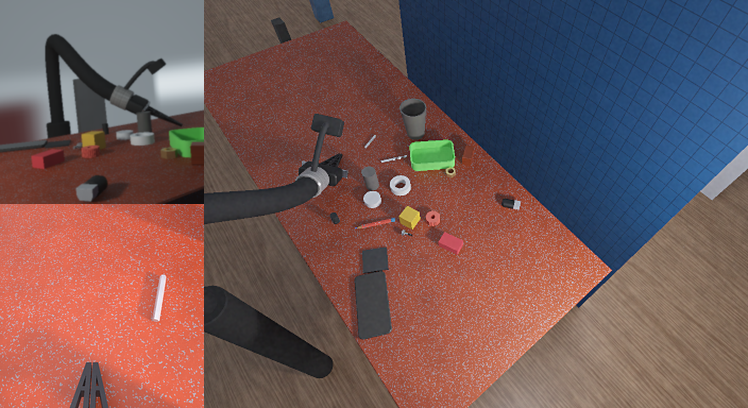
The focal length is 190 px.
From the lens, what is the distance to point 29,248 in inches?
10.29

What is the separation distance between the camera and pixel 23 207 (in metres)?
0.319

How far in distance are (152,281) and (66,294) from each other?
0.095 metres

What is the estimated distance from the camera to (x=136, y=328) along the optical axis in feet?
0.588

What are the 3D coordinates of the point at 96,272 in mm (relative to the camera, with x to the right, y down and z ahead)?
(-6, -39, 223)

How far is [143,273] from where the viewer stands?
213mm

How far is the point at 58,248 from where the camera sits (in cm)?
25.4

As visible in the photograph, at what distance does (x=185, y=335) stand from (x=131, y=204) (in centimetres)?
21.5

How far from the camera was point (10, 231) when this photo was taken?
0.288 m

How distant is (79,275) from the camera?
22.4cm

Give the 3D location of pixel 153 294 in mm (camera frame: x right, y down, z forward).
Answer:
(54, -12, 196)

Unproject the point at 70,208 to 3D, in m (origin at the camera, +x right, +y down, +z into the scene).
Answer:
(-0.048, -0.153, 0.301)

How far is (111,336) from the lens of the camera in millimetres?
178

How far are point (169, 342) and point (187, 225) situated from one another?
0.544 feet

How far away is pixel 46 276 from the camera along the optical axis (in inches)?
9.05

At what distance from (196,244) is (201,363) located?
143mm

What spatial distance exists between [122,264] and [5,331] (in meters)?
0.146
